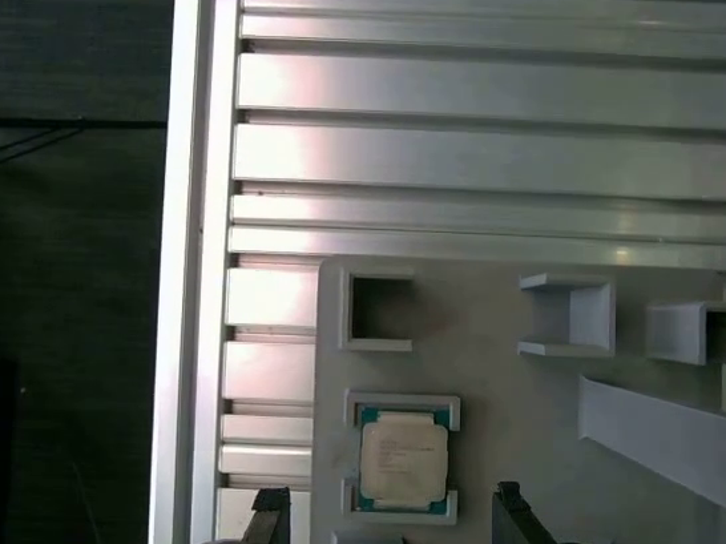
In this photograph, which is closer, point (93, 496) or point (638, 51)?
point (638, 51)

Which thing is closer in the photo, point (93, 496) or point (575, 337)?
point (575, 337)

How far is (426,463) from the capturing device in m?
0.260

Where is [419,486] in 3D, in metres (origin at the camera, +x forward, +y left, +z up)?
(0.260, -0.028, -0.107)

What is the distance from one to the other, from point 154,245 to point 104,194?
0.532 ft

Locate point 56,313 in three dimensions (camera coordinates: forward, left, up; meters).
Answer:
(1.137, 0.670, -0.090)

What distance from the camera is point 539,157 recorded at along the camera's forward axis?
11.59 inches

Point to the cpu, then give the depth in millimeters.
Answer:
(404, 463), 260 millimeters

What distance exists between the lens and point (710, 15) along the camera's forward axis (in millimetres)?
301

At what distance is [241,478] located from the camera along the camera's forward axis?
0.282 meters

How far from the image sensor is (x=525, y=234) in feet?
0.957

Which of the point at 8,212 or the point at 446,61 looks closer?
the point at 446,61

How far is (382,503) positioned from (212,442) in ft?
0.318

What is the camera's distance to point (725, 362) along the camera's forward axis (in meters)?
0.257

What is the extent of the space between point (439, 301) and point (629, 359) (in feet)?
0.350

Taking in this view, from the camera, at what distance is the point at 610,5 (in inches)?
11.86

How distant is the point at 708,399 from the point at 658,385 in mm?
28

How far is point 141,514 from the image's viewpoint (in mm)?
1099
